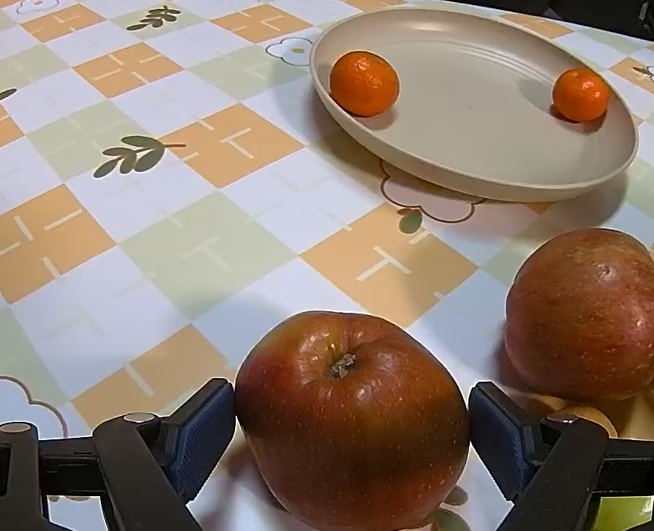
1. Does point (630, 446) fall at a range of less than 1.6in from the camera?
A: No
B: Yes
A: No
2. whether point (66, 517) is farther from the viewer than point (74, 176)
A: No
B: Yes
A: No
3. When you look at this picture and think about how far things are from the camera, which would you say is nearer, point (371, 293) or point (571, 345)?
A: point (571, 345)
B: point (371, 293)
A: point (571, 345)
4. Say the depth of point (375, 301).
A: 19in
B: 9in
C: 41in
B: 9in
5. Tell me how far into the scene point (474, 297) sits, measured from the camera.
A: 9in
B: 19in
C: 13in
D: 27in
A: 9in
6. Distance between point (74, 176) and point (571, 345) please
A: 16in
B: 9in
B: 9in
